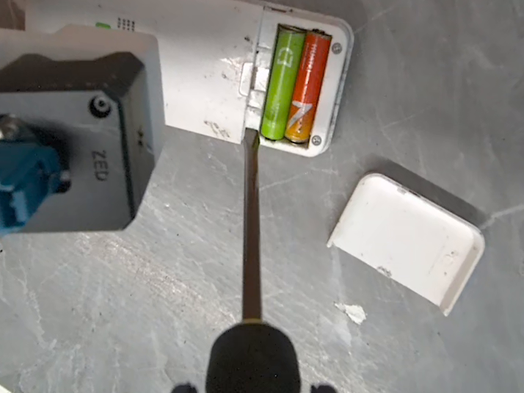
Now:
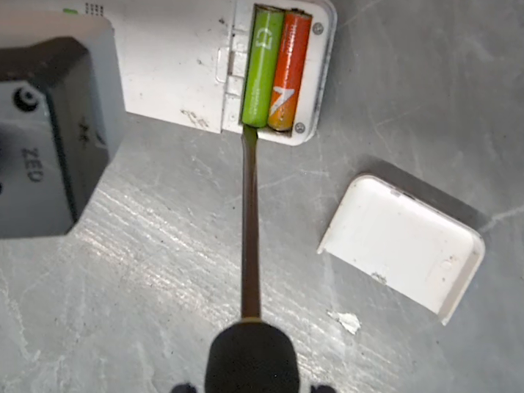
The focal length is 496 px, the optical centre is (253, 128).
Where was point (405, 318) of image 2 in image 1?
[408, 310]
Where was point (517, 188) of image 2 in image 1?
[514, 188]
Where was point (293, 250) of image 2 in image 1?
[303, 245]
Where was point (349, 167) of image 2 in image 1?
[358, 166]
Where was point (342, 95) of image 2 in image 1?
[352, 98]
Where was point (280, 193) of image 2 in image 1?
[292, 190]
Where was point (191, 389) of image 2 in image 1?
on the gripper
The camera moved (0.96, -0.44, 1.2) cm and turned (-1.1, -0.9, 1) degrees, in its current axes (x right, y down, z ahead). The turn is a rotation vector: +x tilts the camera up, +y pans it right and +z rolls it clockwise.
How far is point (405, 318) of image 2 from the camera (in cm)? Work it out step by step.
Match in image 1: (408, 310)
Lens distortion: small, but non-square pixels can throw off triangulation
Depth by eye ~ 20.3 cm
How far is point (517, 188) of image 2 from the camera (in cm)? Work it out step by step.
Match in image 1: (514, 188)
Lens distortion: small
Without the rotation = (514, 188) rotated by (1.1, 0.9, -1) degrees = (524, 174)
Shift in y = 174 - 188 = -14 px
Pixels from centre = 174 - 128 = 46 px
Depth = (focal length * move down - pixels from centre * move ahead) / shift = (496 * (-0.44) - 46 * 1.2) / (-14) = (-218.24 - 55.2) / (-14) = -273.44 / (-14) = 19.5 cm
